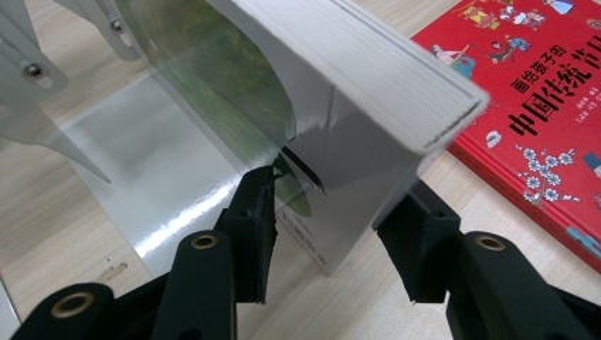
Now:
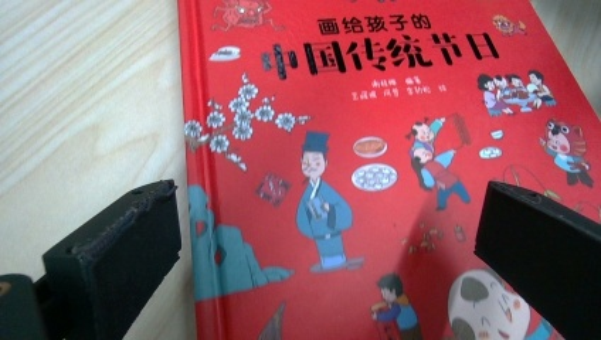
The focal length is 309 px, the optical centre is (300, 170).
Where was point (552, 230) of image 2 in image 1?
on the gripper
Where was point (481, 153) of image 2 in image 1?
out of view
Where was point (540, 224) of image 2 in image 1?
on the gripper
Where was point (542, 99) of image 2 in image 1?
out of view
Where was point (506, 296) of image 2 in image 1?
out of view
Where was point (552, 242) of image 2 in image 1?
on the gripper
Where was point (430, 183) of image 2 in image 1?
out of view
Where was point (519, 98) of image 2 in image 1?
out of view
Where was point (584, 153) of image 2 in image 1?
out of view
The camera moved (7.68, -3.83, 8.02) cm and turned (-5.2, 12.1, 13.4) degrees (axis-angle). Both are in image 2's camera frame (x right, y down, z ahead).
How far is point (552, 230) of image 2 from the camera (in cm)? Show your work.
In image 1: it moves with the camera, so can't triangulate
Depth by eye ≈ 6.4 cm
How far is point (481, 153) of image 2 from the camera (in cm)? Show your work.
In image 1: out of view, so can't triangulate
Depth by eye ≈ 10.6 cm
